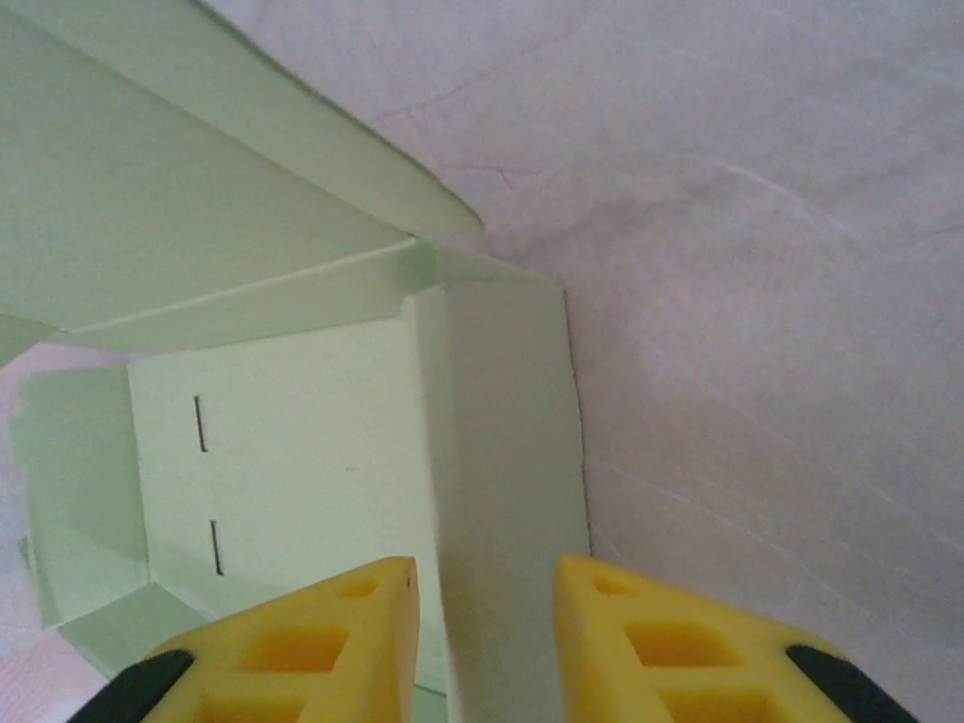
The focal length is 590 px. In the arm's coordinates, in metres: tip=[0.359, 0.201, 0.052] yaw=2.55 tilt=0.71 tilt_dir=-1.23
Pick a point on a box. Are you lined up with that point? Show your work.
Box: pixel (342, 395)
Spot straight below the gripper: (487, 585)
Offset right in the image ≈ -0.073 m
Offset up in the image ≈ 0.022 m
Image right, in the arm's axes = (cos(yaw), sin(yaw)) = (cos(2.55), sin(2.55)) = (-0.830, 0.558)
Image up, in the arm's axes = (-sin(yaw), cos(yaw)) = (-0.558, -0.830)
Move = offset right · image right + offset up · image up = -0.073 · (-0.830, 0.558) + 0.022 · (-0.558, -0.830) = (0.048, -0.059) m
New position = tip + move = (0.359, 0.201) + (0.048, -0.059) = (0.407, 0.142) m
Distance to move = √(0.048² + (-0.059)²) = 0.076 m
Lined up (within 0.02 m)? 0.076 ≥ 0.02, so no
